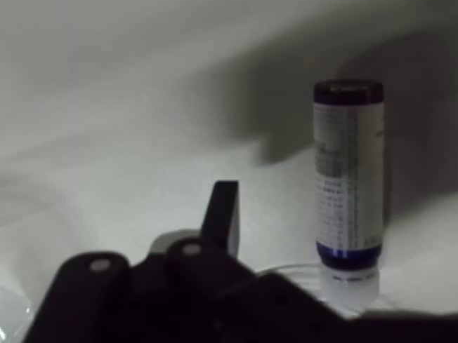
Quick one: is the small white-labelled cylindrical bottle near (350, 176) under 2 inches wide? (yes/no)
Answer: yes
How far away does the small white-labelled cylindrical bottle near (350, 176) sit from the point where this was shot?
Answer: approx. 18 centimeters
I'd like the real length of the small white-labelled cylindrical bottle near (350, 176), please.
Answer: approx. 7 centimeters
